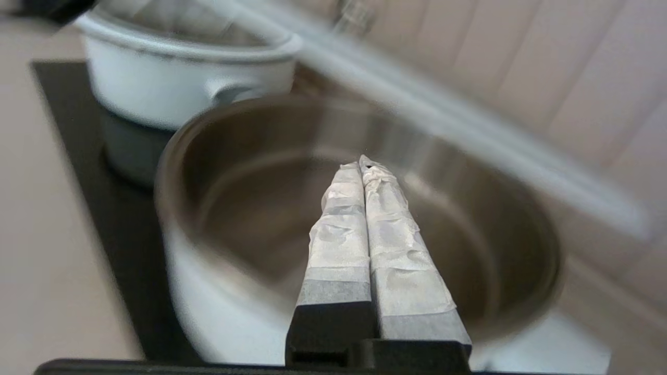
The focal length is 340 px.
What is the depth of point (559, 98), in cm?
38.4
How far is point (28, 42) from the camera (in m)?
0.67
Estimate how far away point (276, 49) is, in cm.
49.3
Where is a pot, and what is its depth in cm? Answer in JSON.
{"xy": [172, 55], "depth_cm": 41.4}
